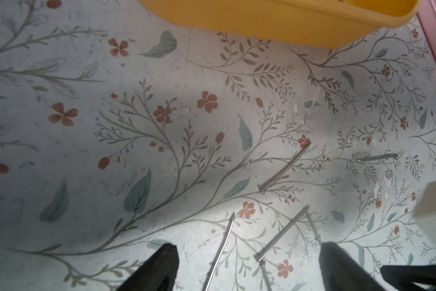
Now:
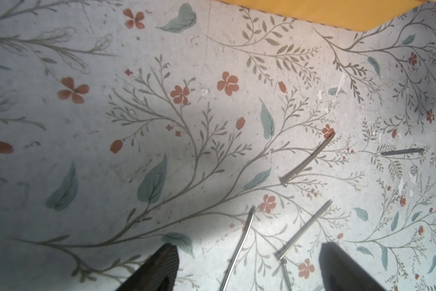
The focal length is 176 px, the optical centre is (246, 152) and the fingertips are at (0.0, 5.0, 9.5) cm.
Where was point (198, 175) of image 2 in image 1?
[180, 186]
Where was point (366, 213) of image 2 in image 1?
[343, 215]
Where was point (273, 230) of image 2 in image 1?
[253, 234]
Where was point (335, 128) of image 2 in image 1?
[311, 138]
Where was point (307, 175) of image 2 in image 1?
[285, 183]
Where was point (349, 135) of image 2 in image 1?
[325, 144]
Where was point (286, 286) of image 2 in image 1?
[266, 286]
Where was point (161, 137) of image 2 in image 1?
[145, 153]
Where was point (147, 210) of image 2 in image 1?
[133, 219]
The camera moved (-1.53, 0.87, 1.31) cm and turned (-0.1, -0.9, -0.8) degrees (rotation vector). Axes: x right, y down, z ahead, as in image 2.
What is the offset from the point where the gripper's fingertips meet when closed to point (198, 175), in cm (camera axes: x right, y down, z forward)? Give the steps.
In image 1: (180, 186)
Lens distortion: small
Corrected for the turn = (180, 186) rotated by (0.1, 0.9, 0.8) degrees = (183, 185)
Shift in x = 183 - 198 = -15 px
Pixels from centre = 183 - 246 = -63 px
Depth = (focal length * move right - pixels from centre * move ahead) / shift = (176 * (-1.53) - (-63) * 1.31) / (-15) = (-269.28 - (-82.53)) / (-15) = -186.75 / (-15) = 12.4 cm
Right of the camera = (x - centre x) * depth / focal length = (198 - 246) * 12.4 / 176 = -3.4 cm
Down from the camera = (y - centre y) * depth / focal length = (175 - 152) * 12.4 / 176 = 1.6 cm
From the fingertips = (right, down, depth) - fingertips = (-3.4, 1.6, 12.4) - (0.0, 5.0, 9.5) = (-3.4, -3.4, 2.9) cm
Is that point where the fingertips would close? no
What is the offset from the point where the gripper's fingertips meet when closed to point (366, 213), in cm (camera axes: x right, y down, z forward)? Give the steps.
In image 1: (343, 215)
Lens distortion: small
Corrected for the turn = (343, 215) rotated by (0.1, 0.9, 0.8) degrees = (346, 217)
Shift in x = 346 - 366 = -20 px
Pixels from centre = 346 - 246 = 100 px
Depth = (focal length * move right - pixels from centre * move ahead) / shift = (176 * (-1.53) - 100 * 1.31) / (-20) = (-269.28 - 131) / (-20) = -400.28 / (-20) = 20.0 cm
Right of the camera ~ 13.7 cm
Down from the camera ~ 6.5 cm
From the fingertips = (right, down, depth) - fingertips = (13.7, 6.5, 20.0) - (0.0, 5.0, 9.5) = (13.7, 1.5, 10.5) cm
Is that point where the fingertips would close? no
